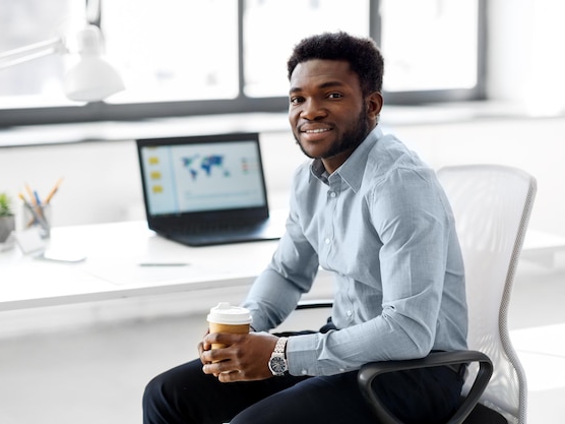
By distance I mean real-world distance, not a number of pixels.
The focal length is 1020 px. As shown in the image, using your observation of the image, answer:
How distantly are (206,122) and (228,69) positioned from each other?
16.6 inches

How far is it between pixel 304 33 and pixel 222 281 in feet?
9.87

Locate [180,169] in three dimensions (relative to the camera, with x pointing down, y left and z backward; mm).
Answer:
(-128, 306, -3044)

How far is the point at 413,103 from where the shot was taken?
18.3ft

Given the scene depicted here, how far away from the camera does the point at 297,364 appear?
189 cm

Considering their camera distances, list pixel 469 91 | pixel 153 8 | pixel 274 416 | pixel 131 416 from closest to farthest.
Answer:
pixel 274 416, pixel 131 416, pixel 153 8, pixel 469 91

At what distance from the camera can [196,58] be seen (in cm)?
500

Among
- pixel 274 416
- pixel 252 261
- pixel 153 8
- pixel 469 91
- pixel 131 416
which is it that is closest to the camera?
pixel 274 416

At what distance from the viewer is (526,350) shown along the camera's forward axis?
13.2 feet

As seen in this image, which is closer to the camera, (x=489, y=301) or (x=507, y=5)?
(x=489, y=301)

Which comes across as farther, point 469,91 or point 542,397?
point 469,91

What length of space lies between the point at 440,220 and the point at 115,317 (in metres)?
2.76

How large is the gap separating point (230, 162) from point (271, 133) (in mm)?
1576

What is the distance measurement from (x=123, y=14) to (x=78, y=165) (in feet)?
2.97

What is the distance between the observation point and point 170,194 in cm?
302

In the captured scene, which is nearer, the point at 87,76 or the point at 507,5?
the point at 87,76

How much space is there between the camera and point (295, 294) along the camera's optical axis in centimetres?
228

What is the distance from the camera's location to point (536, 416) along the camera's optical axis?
333 centimetres

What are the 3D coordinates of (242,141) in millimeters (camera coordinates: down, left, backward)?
(-215, 123, -3121)

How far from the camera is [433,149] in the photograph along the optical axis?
5084 millimetres

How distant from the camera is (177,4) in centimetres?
489

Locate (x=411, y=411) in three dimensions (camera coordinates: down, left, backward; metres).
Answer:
(0.37, -0.24, -1.91)

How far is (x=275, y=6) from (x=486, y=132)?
4.05 ft
